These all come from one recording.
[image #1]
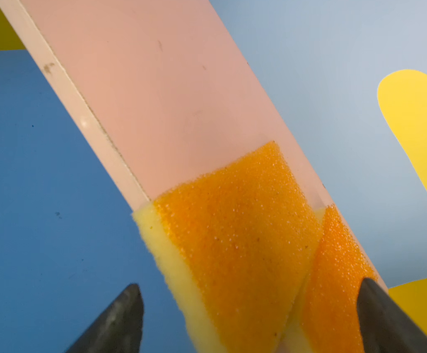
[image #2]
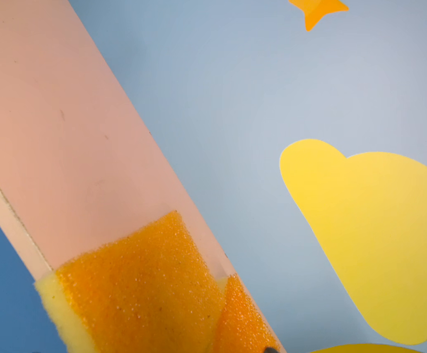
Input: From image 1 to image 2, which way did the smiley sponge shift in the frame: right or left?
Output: left
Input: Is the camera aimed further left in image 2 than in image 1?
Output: no
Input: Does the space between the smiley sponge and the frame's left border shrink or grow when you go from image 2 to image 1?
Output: grow
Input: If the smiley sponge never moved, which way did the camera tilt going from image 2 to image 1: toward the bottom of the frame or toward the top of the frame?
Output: toward the bottom of the frame
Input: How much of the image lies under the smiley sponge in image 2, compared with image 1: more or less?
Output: less
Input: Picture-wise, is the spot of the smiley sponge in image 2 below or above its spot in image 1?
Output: below
